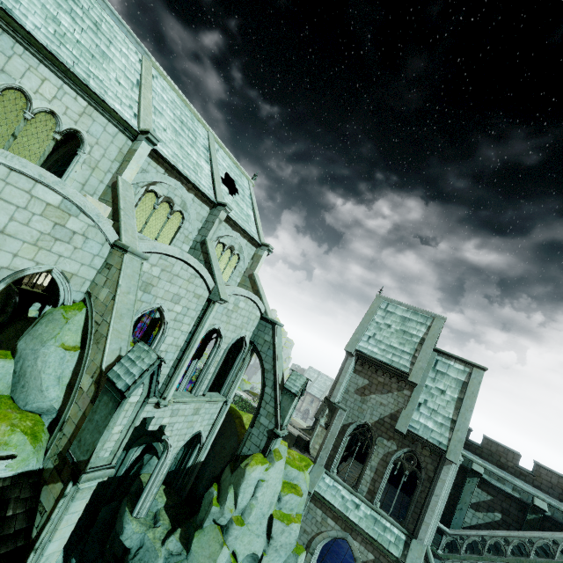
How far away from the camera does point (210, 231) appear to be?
57.5 ft

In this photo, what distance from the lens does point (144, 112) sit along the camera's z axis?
1412 centimetres

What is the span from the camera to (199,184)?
1709cm

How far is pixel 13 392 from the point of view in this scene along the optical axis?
906cm

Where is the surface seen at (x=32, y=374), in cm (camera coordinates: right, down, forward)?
(-789, 294, 891)

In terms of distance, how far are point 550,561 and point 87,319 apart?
25383mm

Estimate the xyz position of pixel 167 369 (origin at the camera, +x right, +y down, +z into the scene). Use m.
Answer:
(-6.08, 4.67, 15.03)

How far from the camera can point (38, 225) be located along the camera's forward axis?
882 centimetres

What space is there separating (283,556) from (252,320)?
1370cm

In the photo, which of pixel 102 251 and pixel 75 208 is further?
pixel 102 251

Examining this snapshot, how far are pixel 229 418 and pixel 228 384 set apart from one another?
2937 mm

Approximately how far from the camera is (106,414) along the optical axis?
773 centimetres

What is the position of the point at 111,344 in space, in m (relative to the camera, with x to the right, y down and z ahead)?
(-5.45, 2.01, 9.01)

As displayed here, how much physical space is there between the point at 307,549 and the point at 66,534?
55.9 ft

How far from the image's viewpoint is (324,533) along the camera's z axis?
18375 millimetres

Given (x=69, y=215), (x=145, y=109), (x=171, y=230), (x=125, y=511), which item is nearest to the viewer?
(x=69, y=215)

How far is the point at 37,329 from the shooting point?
31.0 feet

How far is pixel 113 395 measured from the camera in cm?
784

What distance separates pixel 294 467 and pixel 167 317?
12868mm

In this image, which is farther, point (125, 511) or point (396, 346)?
point (396, 346)

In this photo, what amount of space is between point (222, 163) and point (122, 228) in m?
13.2

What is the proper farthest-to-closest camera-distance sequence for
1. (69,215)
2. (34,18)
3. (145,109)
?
(145,109), (34,18), (69,215)
